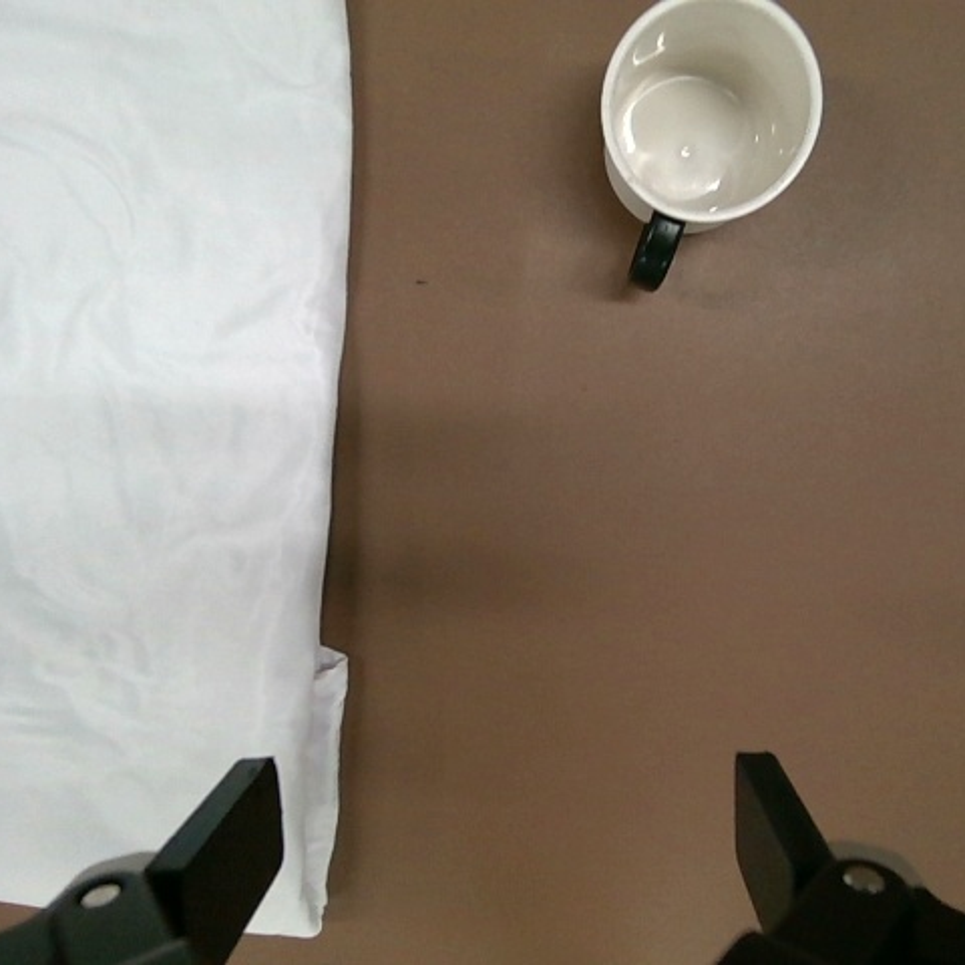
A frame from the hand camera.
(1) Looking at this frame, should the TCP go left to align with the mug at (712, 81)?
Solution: No
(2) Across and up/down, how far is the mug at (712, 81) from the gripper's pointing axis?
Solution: Right by 93 mm, up by 242 mm
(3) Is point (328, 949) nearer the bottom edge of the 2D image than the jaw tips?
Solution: Yes
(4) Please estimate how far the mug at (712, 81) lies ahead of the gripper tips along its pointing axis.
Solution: 269 mm
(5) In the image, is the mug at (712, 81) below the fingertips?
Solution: No
